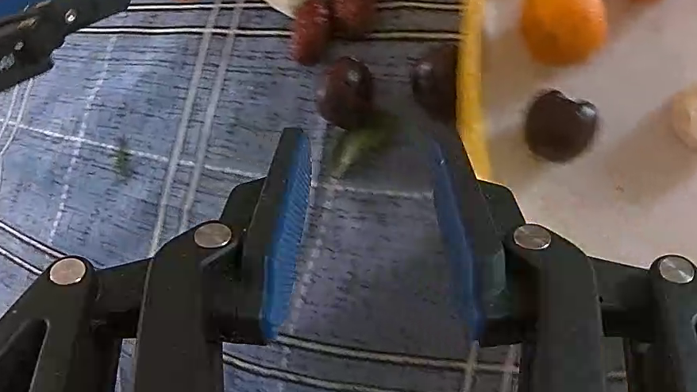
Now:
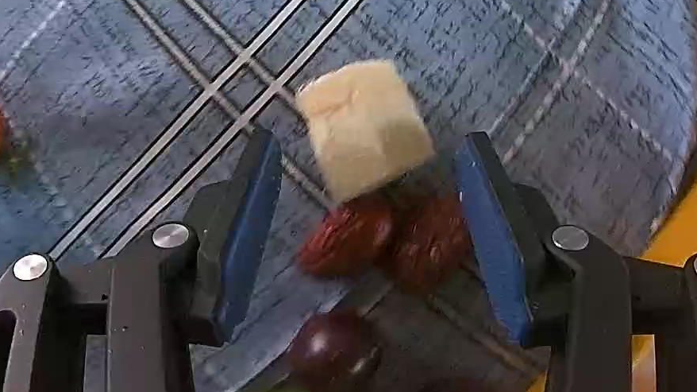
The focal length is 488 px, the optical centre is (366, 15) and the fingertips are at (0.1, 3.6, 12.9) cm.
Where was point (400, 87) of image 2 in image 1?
out of view
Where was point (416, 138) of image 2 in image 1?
out of view
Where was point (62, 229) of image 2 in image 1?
[165, 170]
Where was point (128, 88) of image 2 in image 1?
[162, 64]
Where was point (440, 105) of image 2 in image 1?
out of view
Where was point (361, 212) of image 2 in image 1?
[305, 7]
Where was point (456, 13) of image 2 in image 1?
out of view
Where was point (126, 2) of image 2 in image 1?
[141, 33]
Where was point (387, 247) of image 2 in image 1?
[329, 16]
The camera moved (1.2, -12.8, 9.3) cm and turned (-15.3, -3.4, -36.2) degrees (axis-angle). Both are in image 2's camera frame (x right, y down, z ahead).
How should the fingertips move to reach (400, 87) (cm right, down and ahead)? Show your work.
Match in image 1: out of view, so can't triangulate
Estimated depth ~ 13.3 cm
Right of the camera = (x - centre x) * depth / focal length = (400 - 366) * 13.3 / 488 = 0.9 cm
Down from the camera = (y - centre y) * depth / focal length = (87 - 15) * 13.3 / 488 = 2.0 cm
Offset = (right, down, depth) - fingertips = (0.9, 2.0, 13.3) - (0.1, 3.6, 12.9) = (0.8, -1.6, 0.4) cm
Between the fingers? maybe
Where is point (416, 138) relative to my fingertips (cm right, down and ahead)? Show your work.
Match in image 1: out of view, so can't triangulate
Estimated depth ~ 12.6 cm
Right of the camera = (x - centre x) * depth / focal length = (416 - 366) * 12.6 / 488 = 1.3 cm
Down from the camera = (y - centre y) * depth / focal length = (138 - 15) * 12.6 / 488 = 3.2 cm
Offset = (right, down, depth) - fingertips = (1.3, 3.2, 12.6) - (0.1, 3.6, 12.9) = (1.2, -0.4, -0.3) cm
Between the fingers? yes
